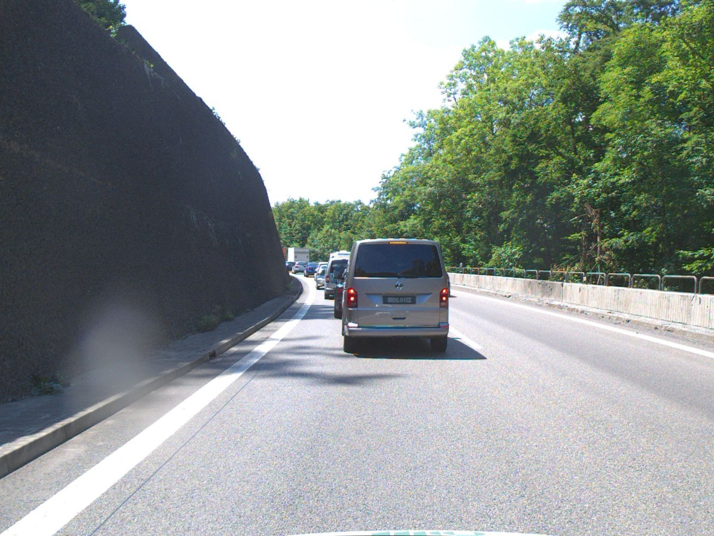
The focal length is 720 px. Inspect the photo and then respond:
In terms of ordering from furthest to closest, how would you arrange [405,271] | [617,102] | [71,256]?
1. [617,102]
2. [405,271]
3. [71,256]

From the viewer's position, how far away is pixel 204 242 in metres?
17.9

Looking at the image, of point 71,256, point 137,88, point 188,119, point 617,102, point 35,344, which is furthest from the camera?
point 617,102

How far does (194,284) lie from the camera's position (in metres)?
15.7

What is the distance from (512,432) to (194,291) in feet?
33.4

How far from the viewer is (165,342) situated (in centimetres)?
1246

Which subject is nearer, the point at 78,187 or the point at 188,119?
the point at 78,187

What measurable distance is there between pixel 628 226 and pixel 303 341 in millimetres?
26336

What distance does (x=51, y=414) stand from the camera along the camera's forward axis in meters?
6.70

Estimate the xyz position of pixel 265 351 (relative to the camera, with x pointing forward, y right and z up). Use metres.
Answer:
(12.76, -1.61, -1.40)

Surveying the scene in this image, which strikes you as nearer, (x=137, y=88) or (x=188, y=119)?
(x=137, y=88)

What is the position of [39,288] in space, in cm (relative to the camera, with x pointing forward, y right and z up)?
(847, -365, -23)

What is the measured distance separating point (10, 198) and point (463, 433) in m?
5.62

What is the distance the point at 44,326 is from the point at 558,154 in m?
38.3

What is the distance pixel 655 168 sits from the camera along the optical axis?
93.7ft

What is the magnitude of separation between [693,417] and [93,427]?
588 centimetres

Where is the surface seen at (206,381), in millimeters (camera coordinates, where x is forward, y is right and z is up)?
(9310, -1916, -1382)

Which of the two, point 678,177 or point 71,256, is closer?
point 71,256

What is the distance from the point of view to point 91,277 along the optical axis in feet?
32.8

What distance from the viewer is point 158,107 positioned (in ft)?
55.7

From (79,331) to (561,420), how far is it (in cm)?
595

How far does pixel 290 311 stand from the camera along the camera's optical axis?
23941 millimetres

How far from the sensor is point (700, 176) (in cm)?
2587
